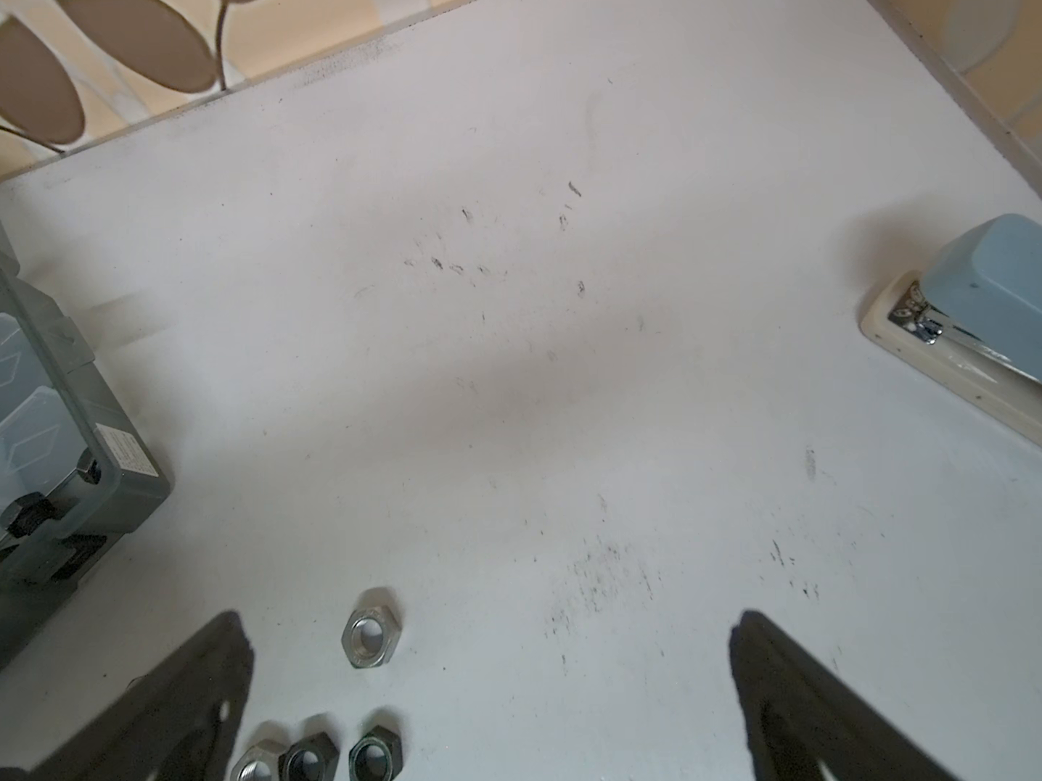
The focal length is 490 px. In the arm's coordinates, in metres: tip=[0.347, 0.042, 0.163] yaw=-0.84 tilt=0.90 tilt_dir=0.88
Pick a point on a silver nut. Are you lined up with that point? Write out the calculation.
Silver nut: pixel (374, 629)
Going straight down, the gripper lands at: (545, 618)
Offset right in the image ≈ -0.086 m
Offset up in the image ≈ -0.006 m
Image right, in the arm's axes = (cos(yaw), sin(yaw)) = (cos(-0.84), sin(-0.84)) = (0.667, -0.745)
Image up, in the arm's axes = (-sin(yaw), cos(yaw)) = (0.745, 0.667)
Move = offset right × image right + offset up × image up = -0.086 × (0.667, -0.745) + (-0.006) × (0.745, 0.667) = (-0.062, 0.060) m
Target = tip + move = (0.347, 0.042) + (-0.062, 0.060) = (0.285, 0.102) m
Distance to move = √((-0.062)² + 0.060²) = 0.086 m
Lined up (within 0.02 m)? 0.086 ≥ 0.02, so no
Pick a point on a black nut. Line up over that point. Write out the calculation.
Black nut: pixel (374, 758)
Going straight down, the gripper lands at: (545, 618)
Offset right in the image ≈ -0.081 m
Offset up in the image ≈ -0.055 m
Image right, in the arm's axes = (cos(yaw), sin(yaw)) = (cos(-0.84), sin(-0.84)) = (0.667, -0.745)
Image up, in the arm's axes = (-sin(yaw), cos(yaw)) = (0.745, 0.667)
Move = offset right × image right + offset up × image up = -0.081 × (0.667, -0.745) + (-0.055) × (0.745, 0.667) = (-0.095, 0.024) m
Target = tip + move = (0.347, 0.042) + (-0.095, 0.024) = (0.252, 0.066) m
Distance to move = √((-0.095)² + 0.024²) = 0.098 m
Lined up before the move (within 0.02 m)? 0.098 ≥ 0.02, so no
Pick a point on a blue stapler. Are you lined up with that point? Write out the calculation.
Blue stapler: pixel (1022, 320)
Going straight down, the gripper lands at: (545, 618)
Offset right in the image ≈ 0.191 m
Offset up in the image ≈ 0.100 m
Image right, in the arm's axes = (cos(yaw), sin(yaw)) = (cos(-0.84), sin(-0.84)) = (0.667, -0.745)
Image up, in the arm's axes = (-sin(yaw), cos(yaw)) = (0.745, 0.667)
Move = offset right × image right + offset up × image up = 0.191 × (0.667, -0.745) + 0.100 × (0.745, 0.667) = (0.202, -0.076) m
Target = tip + move = (0.347, 0.042) + (0.202, -0.076) = (0.549, -0.034) m
Distance to move = √(0.202² + (-0.076)²) = 0.216 m
Lined up (within 0.02 m)? 0.216 ≥ 0.02, so no
